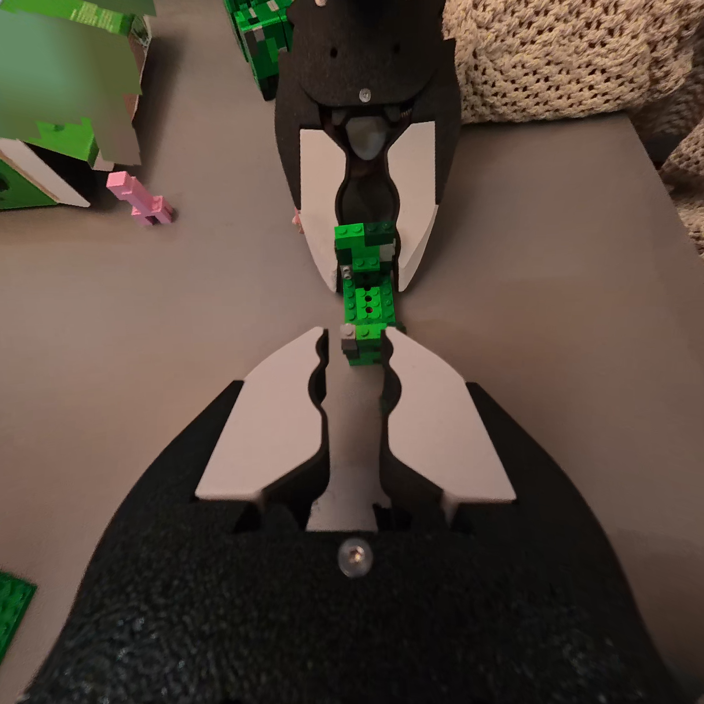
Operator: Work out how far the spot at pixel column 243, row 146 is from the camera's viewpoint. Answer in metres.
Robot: 0.268 m
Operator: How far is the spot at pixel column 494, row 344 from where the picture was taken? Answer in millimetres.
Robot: 194 mm
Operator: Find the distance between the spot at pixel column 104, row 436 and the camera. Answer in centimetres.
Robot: 19.6 cm
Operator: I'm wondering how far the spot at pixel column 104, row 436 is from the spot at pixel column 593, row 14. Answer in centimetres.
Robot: 43.9 cm
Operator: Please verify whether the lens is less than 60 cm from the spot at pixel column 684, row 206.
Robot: yes
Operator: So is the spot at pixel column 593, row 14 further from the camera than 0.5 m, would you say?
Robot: no
